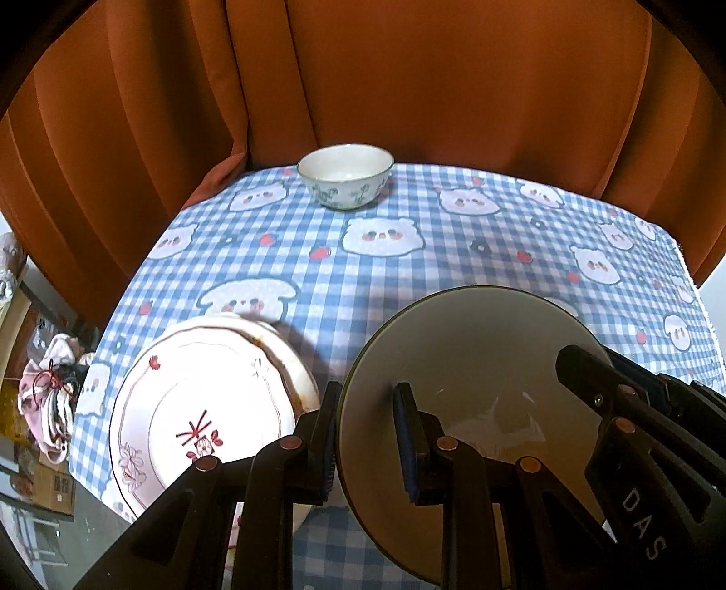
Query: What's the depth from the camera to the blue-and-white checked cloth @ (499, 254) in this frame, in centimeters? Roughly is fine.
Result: It's about 32 centimeters away.
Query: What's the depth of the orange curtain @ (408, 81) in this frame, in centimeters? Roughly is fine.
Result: It's about 31 centimeters away.
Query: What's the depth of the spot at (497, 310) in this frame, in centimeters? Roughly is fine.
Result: It's about 11 centimeters away.
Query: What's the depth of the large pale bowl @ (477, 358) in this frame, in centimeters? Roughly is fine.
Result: It's about 12 centimeters away.
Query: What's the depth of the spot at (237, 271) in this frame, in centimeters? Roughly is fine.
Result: It's about 31 centimeters away.
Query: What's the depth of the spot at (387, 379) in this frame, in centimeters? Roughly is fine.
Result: It's about 11 centimeters away.
